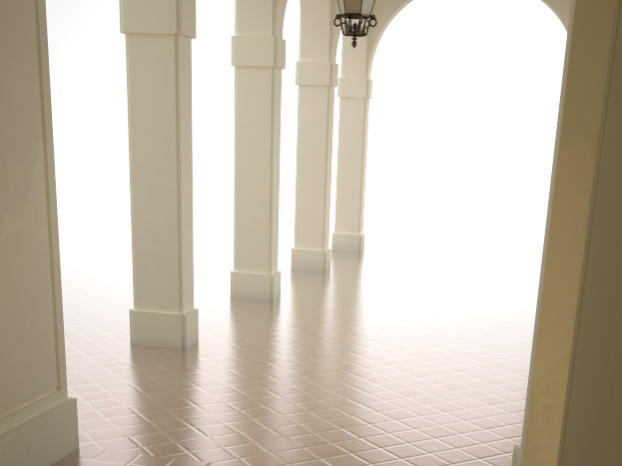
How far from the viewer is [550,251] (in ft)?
15.3

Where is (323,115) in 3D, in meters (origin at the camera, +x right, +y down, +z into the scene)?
(0.26, -2.23, 18.02)

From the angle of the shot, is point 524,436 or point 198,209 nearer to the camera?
point 524,436

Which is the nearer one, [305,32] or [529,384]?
[529,384]

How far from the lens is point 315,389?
9.11m

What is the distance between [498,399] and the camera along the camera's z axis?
896 cm

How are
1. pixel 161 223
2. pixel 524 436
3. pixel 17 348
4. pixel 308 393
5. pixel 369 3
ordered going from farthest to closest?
pixel 161 223, pixel 308 393, pixel 369 3, pixel 17 348, pixel 524 436

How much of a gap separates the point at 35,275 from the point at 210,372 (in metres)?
3.46

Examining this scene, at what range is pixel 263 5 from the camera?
14.2 metres

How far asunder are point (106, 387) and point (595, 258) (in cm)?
814

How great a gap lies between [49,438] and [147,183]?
15.3 ft

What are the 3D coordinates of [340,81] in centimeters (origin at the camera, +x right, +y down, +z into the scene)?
(71, -344, 2173)

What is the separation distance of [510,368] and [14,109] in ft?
21.1

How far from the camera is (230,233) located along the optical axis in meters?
25.5

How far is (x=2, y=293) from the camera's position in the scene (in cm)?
615

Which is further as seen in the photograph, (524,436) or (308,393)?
(308,393)

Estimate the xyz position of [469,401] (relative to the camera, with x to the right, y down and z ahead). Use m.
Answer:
(1.64, 1.71, 8.85)

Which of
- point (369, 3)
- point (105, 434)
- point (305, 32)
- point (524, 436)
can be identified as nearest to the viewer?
point (524, 436)

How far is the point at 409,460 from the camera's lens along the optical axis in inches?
276

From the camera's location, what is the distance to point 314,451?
715 cm

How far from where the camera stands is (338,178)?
22.0m

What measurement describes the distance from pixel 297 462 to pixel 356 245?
15.2 metres

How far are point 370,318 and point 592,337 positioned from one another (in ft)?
39.7
